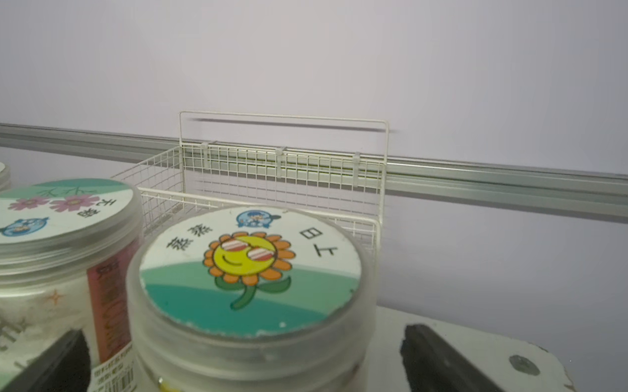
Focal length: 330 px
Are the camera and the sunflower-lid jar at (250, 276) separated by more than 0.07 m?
yes
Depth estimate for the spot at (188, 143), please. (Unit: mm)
430 mm
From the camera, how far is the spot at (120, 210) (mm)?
139 mm
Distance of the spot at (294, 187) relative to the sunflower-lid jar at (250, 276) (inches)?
12.8 in
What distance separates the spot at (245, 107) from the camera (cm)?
41.0 cm
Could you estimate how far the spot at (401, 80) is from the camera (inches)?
14.6 in
